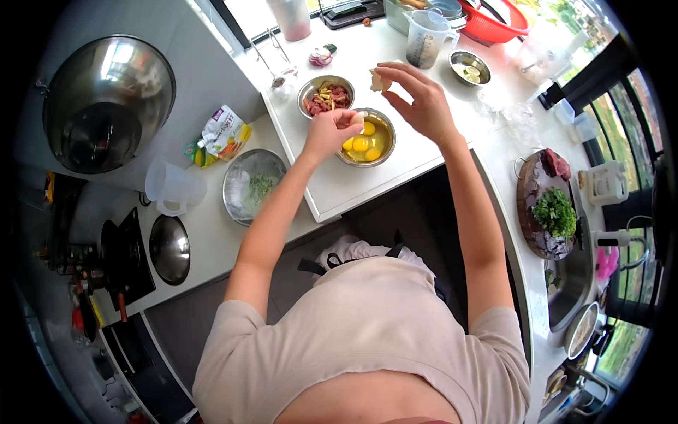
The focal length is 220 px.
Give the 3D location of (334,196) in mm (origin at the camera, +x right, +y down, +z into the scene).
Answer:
(-13, -34, 504)

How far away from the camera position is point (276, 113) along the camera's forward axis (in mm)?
542

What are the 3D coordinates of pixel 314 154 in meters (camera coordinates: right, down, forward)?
(-0.042, -0.091, 0.343)

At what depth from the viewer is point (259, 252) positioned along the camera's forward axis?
1.051 ft

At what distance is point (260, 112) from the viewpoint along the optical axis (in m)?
0.63

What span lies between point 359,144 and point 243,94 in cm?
37.4

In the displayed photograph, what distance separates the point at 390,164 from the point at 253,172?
0.39 metres

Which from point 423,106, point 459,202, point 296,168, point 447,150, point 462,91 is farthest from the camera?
point 462,91

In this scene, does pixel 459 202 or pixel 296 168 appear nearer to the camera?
pixel 459 202

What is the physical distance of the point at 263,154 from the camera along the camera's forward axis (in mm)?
572

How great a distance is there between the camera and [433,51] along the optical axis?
0.43m

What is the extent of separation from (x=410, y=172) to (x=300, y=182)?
0.918 feet

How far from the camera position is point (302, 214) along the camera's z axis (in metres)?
0.61

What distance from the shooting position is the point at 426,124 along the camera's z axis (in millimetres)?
253

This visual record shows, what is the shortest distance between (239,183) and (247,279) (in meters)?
0.38

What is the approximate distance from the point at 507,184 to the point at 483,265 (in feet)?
1.13

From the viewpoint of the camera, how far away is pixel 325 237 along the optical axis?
1.26 meters

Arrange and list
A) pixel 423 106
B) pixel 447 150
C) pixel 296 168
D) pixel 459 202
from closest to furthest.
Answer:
pixel 423 106, pixel 447 150, pixel 459 202, pixel 296 168

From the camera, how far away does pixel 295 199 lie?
362 millimetres

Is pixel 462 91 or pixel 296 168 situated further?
pixel 462 91

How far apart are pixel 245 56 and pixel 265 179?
0.47m

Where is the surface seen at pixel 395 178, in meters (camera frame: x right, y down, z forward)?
(0.131, -0.075, 0.497)
